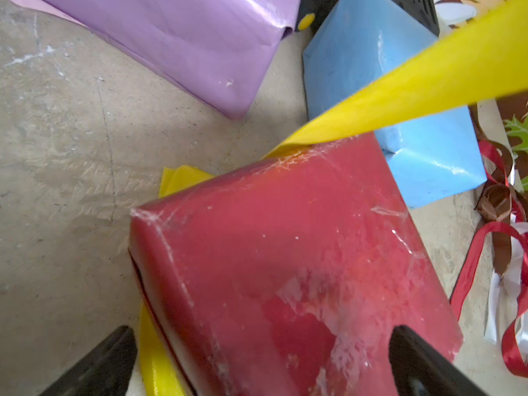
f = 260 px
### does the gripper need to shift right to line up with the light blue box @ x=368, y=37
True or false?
true

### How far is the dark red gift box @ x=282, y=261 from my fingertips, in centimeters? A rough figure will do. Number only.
3

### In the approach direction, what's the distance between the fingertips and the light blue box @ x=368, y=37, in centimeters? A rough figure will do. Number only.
15

